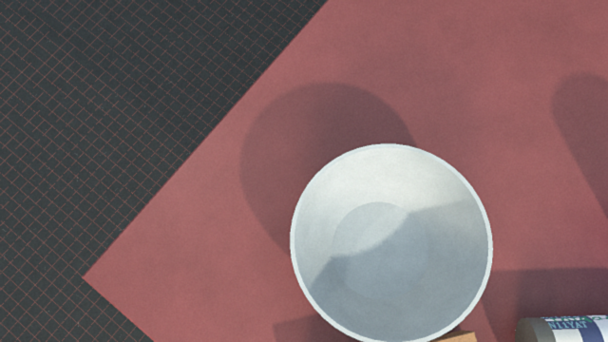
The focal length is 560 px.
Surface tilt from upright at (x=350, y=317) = 28°
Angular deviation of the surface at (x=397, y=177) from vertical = 33°
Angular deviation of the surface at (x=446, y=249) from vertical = 39°
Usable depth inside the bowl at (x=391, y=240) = 0.066 m
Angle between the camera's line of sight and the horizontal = 76°
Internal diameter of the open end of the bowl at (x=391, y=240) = 0.160 m
